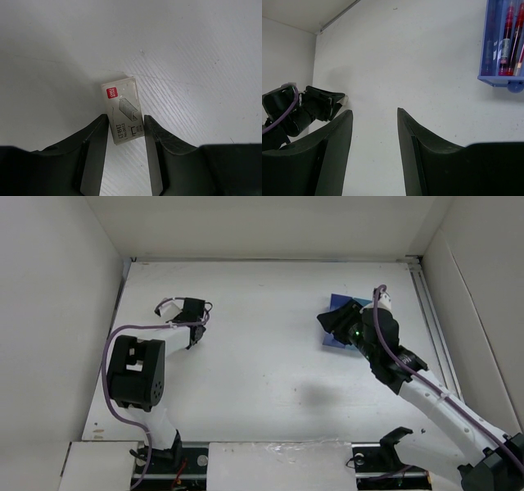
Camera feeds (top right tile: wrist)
What is the depth gap between the gripper fingertips and the blue container seen at (501, 76), along the approach direction only (meters)?
Looks like 0.073 metres.
In which lateral direction, left or right, does the blue container seen at (501, 76) sit relative to the gripper?
I'd say right.
